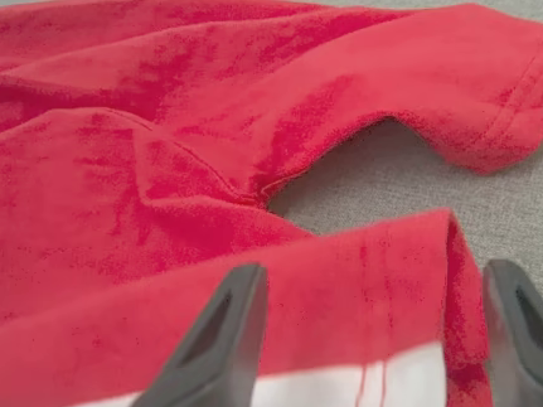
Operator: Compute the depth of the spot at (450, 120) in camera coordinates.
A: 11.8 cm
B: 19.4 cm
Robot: B: 19.4 cm
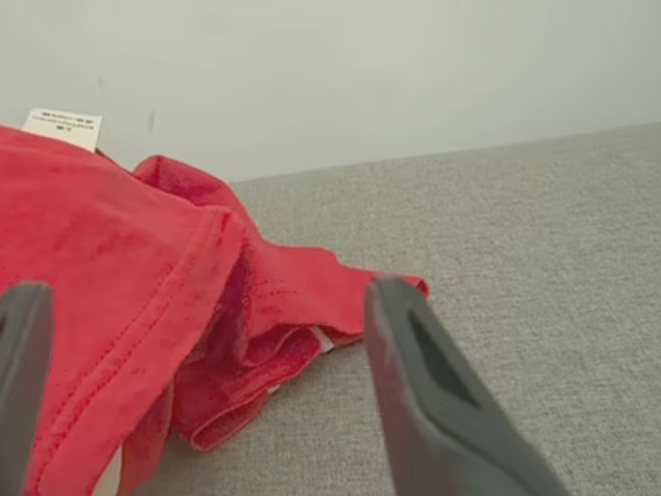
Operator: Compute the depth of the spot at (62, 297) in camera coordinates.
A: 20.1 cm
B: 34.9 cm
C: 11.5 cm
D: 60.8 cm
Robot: A: 20.1 cm
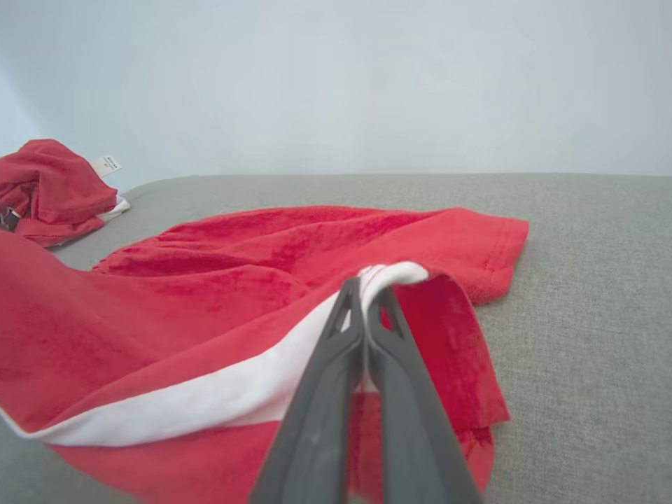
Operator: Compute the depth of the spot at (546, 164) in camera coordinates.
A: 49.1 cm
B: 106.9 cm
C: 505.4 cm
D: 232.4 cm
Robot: A: 49.1 cm
